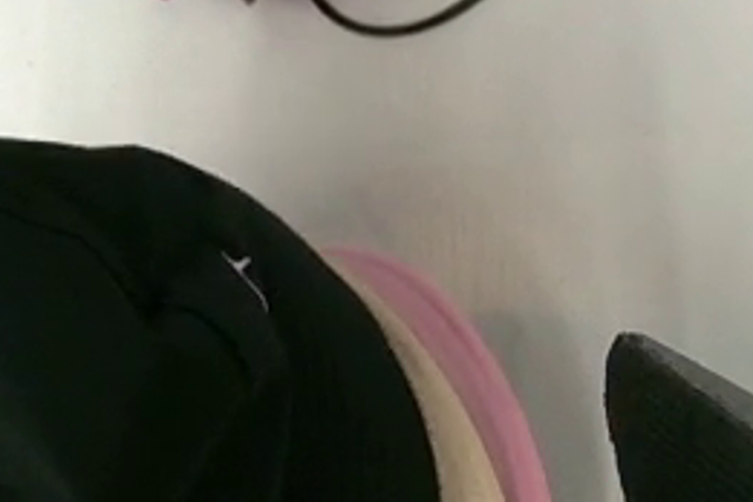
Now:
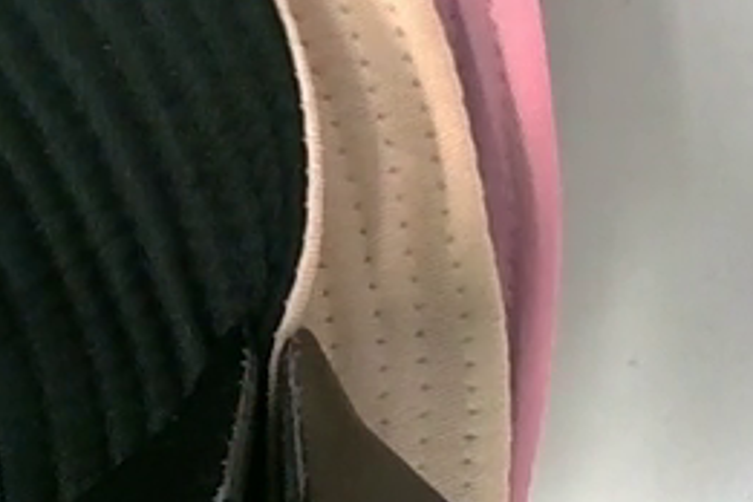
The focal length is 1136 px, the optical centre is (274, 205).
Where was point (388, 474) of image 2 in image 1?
on the gripper
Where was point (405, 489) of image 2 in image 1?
on the gripper
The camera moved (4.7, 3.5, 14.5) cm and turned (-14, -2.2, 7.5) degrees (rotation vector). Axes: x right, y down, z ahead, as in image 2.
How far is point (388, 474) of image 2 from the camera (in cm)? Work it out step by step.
In image 1: it moves with the camera, so can't triangulate
Depth by eye ≈ 9.7 cm
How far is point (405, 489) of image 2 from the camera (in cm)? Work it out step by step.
In image 1: it moves with the camera, so can't triangulate
Depth by eye ≈ 9.3 cm
